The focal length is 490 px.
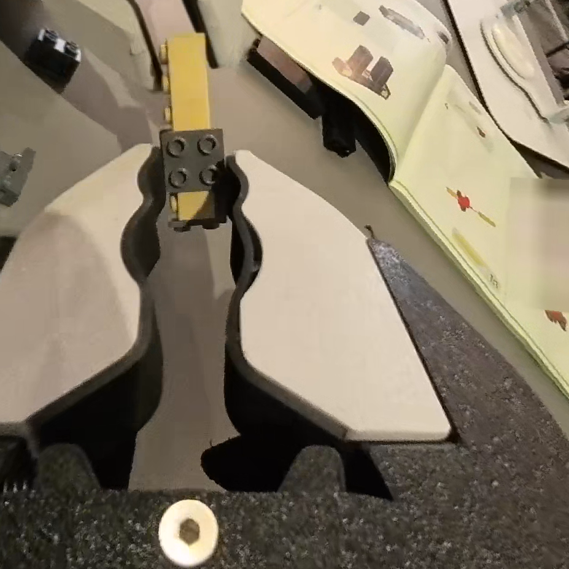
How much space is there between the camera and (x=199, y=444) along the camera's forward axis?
16.5 centimetres

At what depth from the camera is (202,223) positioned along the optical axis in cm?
13.1

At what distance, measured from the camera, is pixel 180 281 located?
174mm

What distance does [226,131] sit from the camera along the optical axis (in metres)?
0.209

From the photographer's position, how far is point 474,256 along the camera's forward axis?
31.9cm

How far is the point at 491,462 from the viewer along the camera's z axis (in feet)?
0.230

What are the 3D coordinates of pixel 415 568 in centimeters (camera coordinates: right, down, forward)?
(1.1, 2.6, 5.6)

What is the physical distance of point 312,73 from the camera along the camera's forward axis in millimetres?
249

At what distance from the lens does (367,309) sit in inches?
3.37

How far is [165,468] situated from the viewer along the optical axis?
0.155 meters
